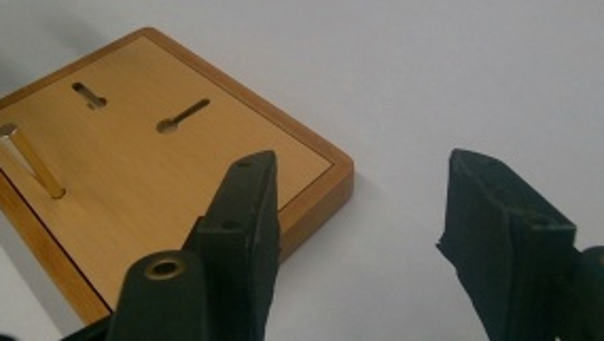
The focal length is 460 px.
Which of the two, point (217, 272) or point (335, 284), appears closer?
point (217, 272)

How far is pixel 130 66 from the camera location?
0.260m

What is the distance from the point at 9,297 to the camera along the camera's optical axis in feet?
0.653

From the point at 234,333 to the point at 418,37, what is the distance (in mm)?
261

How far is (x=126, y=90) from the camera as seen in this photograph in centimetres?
24.7

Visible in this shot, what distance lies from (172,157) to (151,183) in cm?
1.6

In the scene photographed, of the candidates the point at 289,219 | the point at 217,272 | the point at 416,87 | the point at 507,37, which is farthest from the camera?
the point at 507,37

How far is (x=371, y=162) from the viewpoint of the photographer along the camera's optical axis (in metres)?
0.231

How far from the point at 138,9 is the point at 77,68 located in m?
0.094

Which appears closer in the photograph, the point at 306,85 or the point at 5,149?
the point at 5,149

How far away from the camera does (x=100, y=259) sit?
18.4 centimetres

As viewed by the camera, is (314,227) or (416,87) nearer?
(314,227)

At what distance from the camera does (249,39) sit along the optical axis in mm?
304

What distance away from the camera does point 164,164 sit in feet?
0.697

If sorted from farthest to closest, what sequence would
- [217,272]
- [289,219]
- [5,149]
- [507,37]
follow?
[507,37] > [5,149] > [289,219] > [217,272]

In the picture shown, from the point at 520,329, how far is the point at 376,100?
196 millimetres

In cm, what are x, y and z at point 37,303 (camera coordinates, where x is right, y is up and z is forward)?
(-10.9, -5.5, 19.6)

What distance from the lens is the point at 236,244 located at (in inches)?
2.87

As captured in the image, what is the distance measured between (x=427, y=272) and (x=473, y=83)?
0.127 m

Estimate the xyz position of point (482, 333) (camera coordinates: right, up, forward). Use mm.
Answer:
(69, -62, 175)

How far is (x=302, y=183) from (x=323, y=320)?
0.057m

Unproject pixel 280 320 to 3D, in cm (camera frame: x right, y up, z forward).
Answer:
(-0.8, -5.9, 18.5)

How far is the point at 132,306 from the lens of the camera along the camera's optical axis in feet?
0.206
